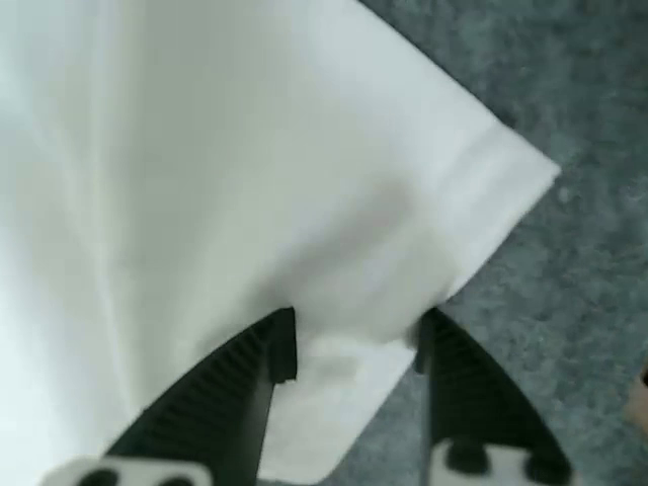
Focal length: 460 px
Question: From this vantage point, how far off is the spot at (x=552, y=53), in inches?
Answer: 4.1 inches.

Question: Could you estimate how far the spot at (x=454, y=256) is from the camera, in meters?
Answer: 0.120 meters.

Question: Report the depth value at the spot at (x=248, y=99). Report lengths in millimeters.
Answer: 111 millimeters.

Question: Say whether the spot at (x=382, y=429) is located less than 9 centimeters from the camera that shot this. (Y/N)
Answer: N.

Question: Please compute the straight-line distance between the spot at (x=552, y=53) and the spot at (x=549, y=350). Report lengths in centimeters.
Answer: 7.7 centimeters.

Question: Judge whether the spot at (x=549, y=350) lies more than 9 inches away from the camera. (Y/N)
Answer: N.

